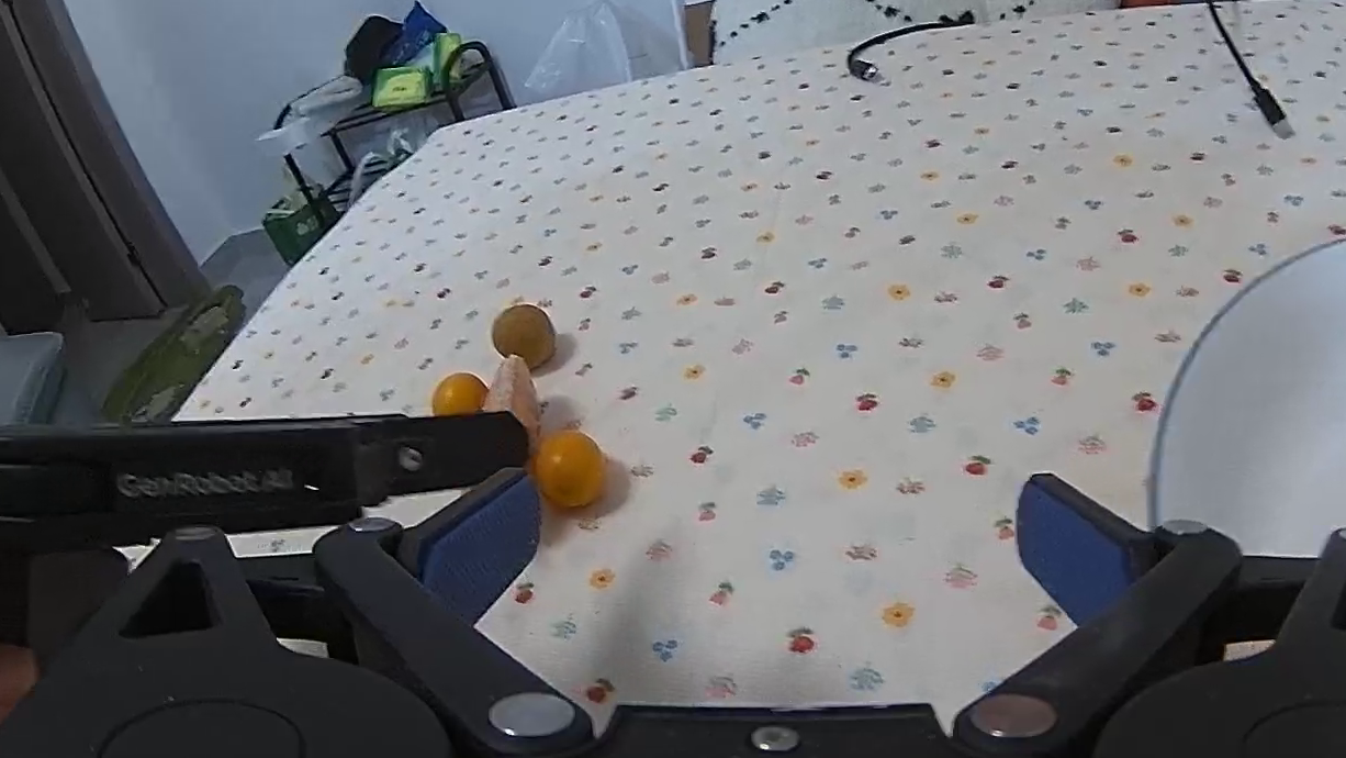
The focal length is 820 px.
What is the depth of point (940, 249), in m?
0.319
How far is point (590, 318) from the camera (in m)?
0.344
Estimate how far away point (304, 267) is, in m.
0.470
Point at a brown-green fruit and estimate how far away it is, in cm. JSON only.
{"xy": [522, 334], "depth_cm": 31.5}
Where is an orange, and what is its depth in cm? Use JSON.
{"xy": [571, 463], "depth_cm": 24.7}
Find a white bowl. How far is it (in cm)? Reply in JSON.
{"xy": [1333, 399], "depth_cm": 19.5}
